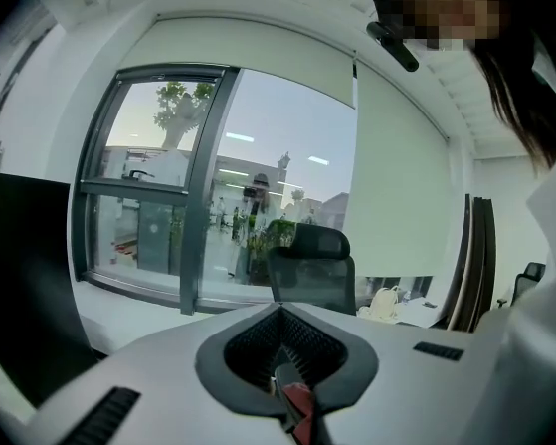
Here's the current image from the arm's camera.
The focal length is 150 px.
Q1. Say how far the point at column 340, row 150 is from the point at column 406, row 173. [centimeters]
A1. Just about 66.2 centimeters.

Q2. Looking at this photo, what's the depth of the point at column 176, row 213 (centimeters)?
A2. That's 78.3 centimeters.

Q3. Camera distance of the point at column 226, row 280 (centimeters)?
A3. I'd say 88.7 centimeters.

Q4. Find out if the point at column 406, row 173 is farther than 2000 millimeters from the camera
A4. no

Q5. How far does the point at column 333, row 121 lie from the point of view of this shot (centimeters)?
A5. It's roughly 85.3 centimeters from the lens.

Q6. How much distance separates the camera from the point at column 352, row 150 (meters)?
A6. The point at column 352, row 150 sits about 0.887 meters away.

